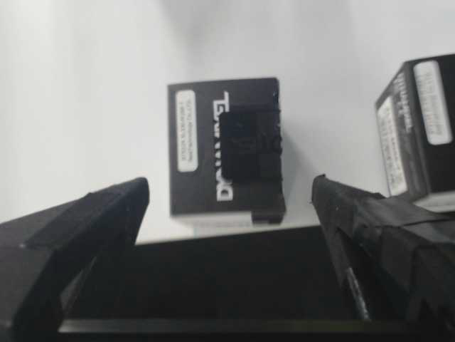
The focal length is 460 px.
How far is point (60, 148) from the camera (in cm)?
25.8
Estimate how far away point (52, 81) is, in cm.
26.3
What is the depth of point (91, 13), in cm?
26.7
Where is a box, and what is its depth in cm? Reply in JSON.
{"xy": [220, 119], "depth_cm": 19.5}
